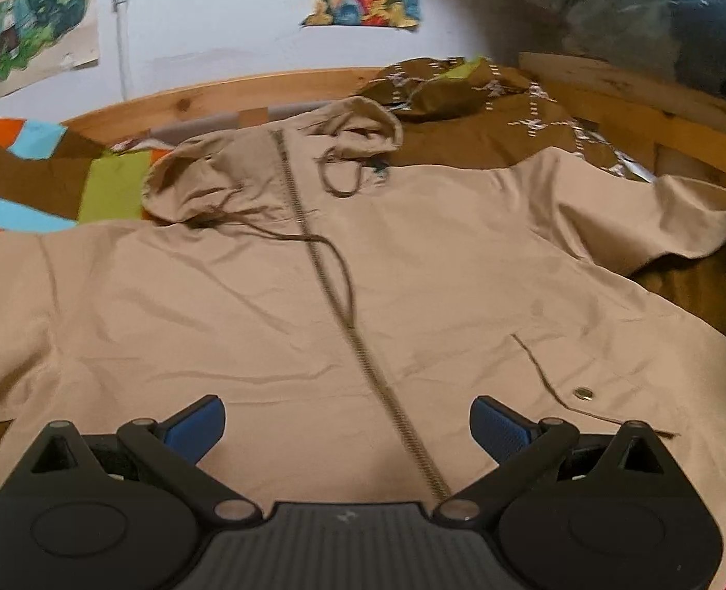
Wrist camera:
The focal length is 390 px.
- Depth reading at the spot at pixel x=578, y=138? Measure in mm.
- 461mm.
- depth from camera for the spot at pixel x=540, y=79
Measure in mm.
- 637mm.
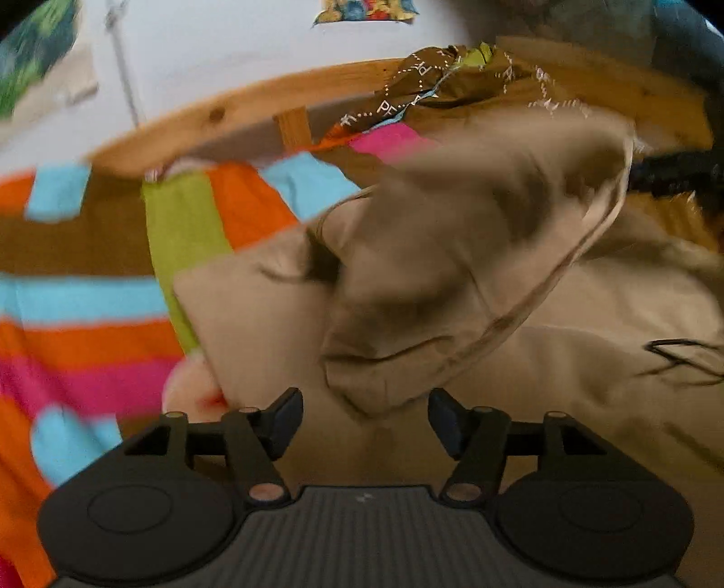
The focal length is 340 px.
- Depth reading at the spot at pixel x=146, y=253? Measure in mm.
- 242mm.
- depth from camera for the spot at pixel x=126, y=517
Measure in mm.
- 42mm.
